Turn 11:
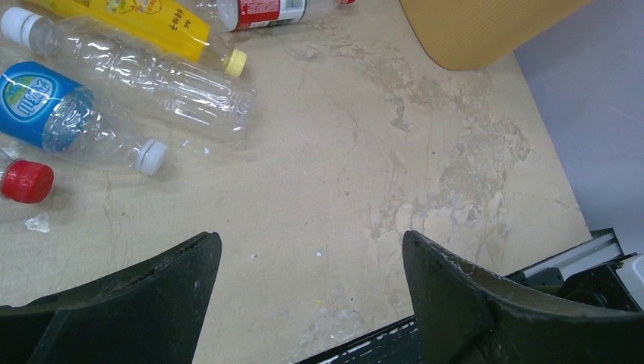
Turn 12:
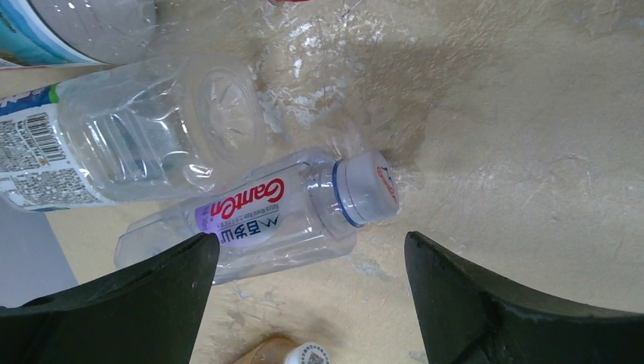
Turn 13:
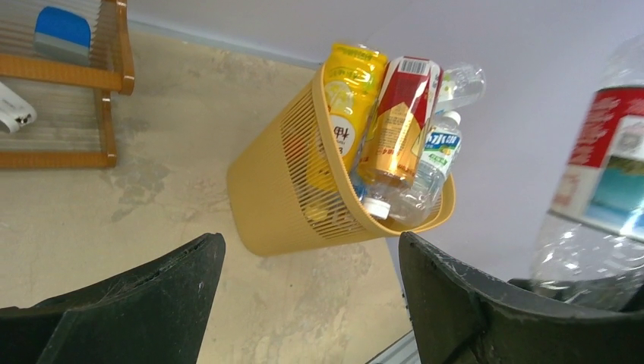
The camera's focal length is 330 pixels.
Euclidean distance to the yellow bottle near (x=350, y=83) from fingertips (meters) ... 0.255
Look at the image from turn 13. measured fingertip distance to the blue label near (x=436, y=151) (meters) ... 0.340
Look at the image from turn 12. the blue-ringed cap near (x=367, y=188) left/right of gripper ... right
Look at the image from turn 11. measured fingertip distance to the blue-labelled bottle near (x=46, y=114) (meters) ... 0.240
